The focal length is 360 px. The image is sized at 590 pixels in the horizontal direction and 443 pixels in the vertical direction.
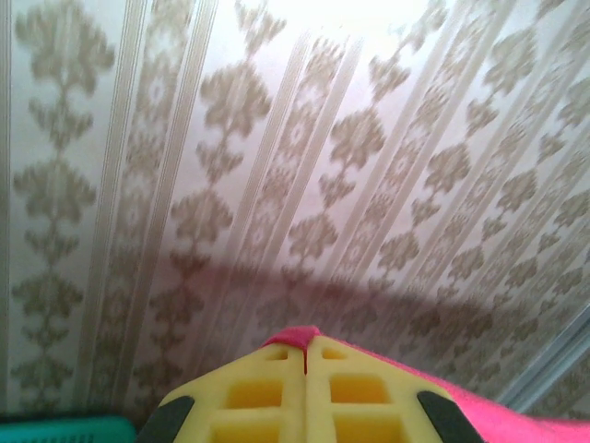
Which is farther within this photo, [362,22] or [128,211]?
[128,211]

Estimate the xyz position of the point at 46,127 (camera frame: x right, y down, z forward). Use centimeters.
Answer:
(-22.2, -8.3, 31.3)

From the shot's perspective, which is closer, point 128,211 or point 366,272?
point 128,211

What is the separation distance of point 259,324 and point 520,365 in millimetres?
680

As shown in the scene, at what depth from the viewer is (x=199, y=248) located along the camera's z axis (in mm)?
423

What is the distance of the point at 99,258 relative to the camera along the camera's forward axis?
395 mm

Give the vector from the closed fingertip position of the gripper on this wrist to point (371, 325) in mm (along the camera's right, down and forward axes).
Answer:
(120, 136, 499)

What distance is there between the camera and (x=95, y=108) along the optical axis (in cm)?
31.6

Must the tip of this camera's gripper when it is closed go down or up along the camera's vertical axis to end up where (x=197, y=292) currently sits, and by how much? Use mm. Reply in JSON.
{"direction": "down", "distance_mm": 55}

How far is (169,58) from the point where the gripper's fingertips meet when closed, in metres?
0.302

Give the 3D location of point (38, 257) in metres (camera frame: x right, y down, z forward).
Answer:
(-0.274, 0.037, 0.374)

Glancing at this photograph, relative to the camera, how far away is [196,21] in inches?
11.88

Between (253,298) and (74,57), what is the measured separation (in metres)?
0.333

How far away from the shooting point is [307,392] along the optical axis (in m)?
0.065

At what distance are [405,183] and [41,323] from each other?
1.544ft

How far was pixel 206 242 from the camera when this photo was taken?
42.1 centimetres

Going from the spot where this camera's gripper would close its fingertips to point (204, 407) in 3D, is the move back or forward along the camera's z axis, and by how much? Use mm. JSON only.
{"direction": "back", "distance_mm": 32}

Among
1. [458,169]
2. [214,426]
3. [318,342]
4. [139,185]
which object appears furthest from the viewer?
[458,169]

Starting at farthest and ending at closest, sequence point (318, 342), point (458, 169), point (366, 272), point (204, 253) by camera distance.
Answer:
point (366, 272), point (458, 169), point (204, 253), point (318, 342)

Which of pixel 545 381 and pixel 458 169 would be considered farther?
pixel 545 381

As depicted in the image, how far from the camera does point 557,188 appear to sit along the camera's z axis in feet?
1.764

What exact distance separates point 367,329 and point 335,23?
457 millimetres

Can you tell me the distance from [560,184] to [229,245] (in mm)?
495

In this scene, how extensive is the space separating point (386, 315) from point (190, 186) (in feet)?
1.259

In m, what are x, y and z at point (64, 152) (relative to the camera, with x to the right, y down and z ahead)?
(-0.215, -0.064, 0.328)

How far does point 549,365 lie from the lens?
0.823m

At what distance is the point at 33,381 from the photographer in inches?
18.12
